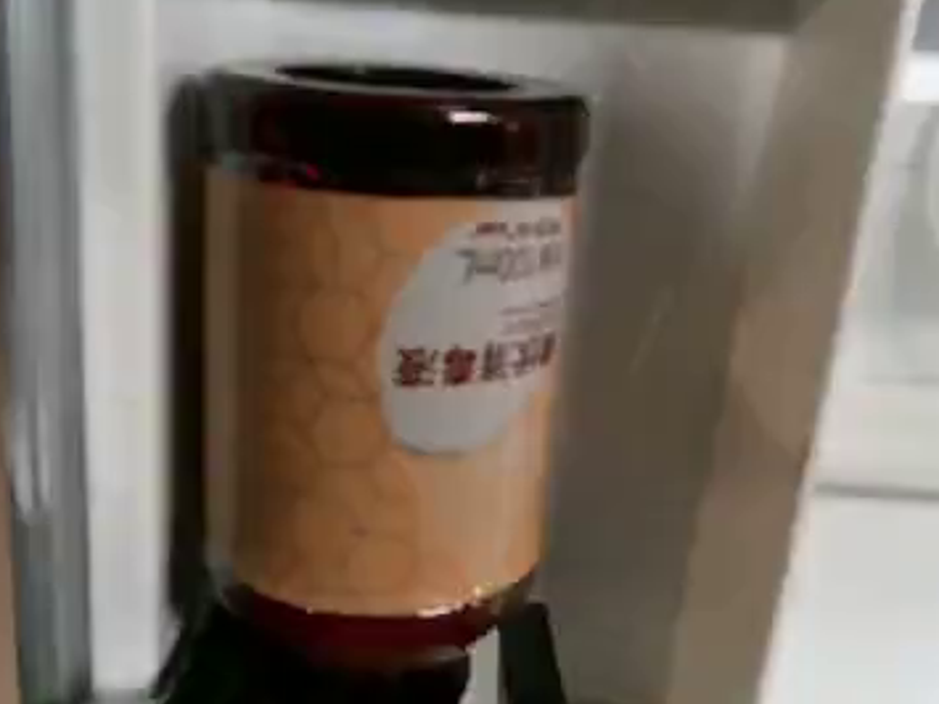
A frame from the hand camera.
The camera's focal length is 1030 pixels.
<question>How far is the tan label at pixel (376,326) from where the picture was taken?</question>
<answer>Roughly 10.9 centimetres.</answer>
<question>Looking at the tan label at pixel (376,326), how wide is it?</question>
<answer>Roughly 4.0 centimetres.</answer>
